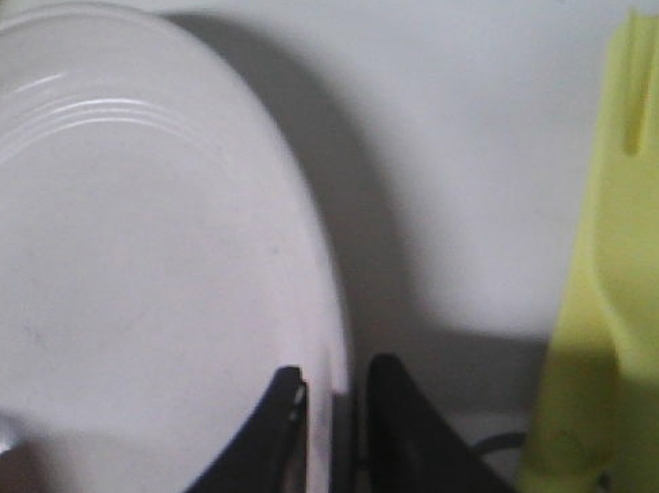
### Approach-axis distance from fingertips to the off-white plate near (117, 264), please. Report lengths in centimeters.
5.5 cm.

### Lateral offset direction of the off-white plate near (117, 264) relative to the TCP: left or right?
Left.

